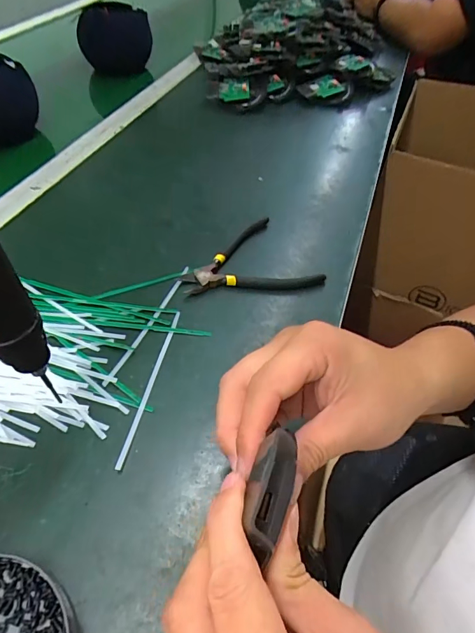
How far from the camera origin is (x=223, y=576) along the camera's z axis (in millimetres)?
144

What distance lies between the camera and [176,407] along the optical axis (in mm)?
338

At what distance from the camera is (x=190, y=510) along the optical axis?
288 millimetres

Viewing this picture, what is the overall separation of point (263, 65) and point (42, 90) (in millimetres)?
511

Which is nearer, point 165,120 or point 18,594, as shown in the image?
point 18,594

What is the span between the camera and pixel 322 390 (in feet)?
0.76

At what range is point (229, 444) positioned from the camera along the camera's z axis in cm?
22.1

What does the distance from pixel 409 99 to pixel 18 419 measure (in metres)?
0.96

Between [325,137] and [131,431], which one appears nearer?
[131,431]

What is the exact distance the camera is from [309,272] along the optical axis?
441mm

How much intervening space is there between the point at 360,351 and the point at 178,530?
17.3 cm

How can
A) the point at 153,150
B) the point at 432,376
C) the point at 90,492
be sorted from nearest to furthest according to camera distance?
the point at 432,376 → the point at 90,492 → the point at 153,150

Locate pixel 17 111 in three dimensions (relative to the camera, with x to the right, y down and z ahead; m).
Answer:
(-0.330, -0.308, 0.619)

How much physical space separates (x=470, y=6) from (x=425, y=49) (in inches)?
4.76

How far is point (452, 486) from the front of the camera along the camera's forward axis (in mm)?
346

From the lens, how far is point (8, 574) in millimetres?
247

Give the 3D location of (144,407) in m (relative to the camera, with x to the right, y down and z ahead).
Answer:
(-0.076, 0.074, 0.335)

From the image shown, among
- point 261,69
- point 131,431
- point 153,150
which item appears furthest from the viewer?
point 261,69

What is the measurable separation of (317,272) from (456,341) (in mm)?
176

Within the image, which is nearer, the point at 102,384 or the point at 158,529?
the point at 158,529

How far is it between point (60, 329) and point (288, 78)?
632 mm

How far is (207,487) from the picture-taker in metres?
0.30

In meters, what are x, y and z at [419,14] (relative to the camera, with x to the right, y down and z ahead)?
(0.391, -0.648, 0.884)
